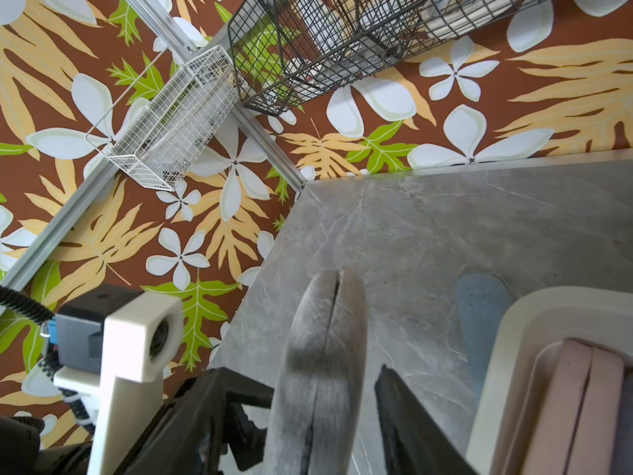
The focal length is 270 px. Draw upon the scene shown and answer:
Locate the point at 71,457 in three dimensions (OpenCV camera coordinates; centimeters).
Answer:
(-15.3, 12.8, 15.2)

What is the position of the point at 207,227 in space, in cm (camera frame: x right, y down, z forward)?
(-28.2, -2.4, 66.2)

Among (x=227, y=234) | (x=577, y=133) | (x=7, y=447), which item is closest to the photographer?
(x=7, y=447)

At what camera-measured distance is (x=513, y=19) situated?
0.34 meters

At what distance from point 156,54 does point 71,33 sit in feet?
0.47

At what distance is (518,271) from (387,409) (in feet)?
1.24

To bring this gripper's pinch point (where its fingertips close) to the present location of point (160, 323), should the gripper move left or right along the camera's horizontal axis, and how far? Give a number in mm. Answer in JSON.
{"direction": "left", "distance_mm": 65}

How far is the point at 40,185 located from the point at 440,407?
0.70m

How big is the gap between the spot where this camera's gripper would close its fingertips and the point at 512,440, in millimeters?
175

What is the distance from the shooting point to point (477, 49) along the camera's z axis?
14.88 inches

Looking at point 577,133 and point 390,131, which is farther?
point 390,131

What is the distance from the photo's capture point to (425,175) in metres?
0.56

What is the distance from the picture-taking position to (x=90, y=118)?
1.539 ft

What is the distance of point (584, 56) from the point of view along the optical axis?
34.2 cm

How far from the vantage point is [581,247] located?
35.5 cm

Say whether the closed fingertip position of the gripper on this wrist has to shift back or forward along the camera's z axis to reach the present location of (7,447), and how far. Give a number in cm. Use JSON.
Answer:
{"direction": "forward", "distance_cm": 2.8}

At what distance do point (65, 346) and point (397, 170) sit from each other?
63.6cm

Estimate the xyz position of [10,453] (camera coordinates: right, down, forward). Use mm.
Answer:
(-158, 104, 123)

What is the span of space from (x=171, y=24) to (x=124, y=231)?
1.388 ft

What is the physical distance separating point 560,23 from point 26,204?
2.624 feet

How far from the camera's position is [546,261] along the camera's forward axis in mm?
368

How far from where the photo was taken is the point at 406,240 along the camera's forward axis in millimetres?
502

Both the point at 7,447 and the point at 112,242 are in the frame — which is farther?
the point at 112,242

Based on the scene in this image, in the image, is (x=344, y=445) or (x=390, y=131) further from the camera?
(x=390, y=131)

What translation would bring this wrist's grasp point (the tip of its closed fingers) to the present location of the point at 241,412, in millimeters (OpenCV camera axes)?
(-42, 56, 76)

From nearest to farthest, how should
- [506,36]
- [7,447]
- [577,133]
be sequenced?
[7,447] < [506,36] < [577,133]

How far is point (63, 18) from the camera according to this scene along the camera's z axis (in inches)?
17.01
